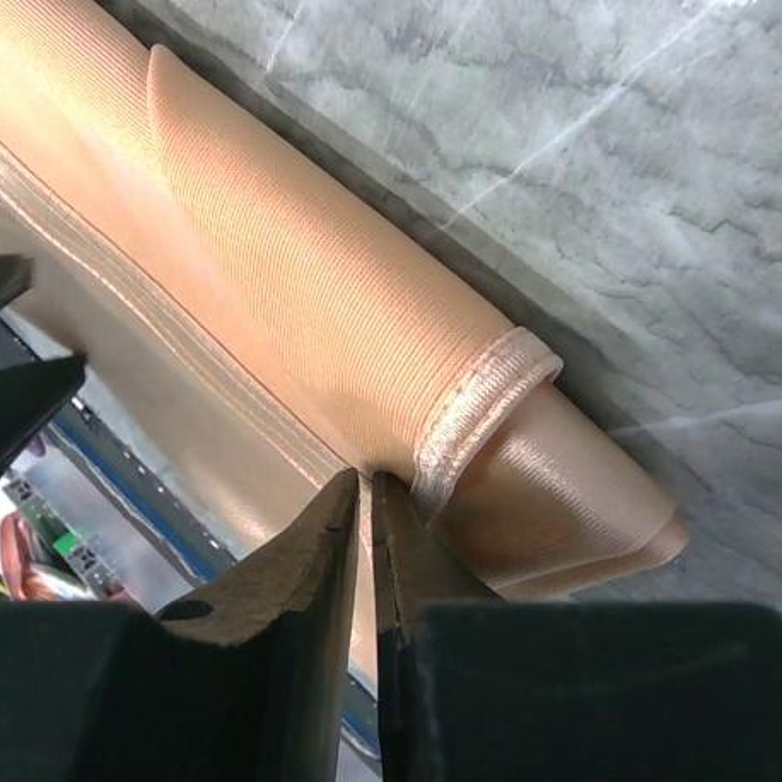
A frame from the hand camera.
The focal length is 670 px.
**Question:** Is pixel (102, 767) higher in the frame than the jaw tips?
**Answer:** No

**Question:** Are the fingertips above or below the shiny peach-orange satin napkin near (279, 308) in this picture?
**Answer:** Below

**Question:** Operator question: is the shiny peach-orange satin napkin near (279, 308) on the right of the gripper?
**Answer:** No

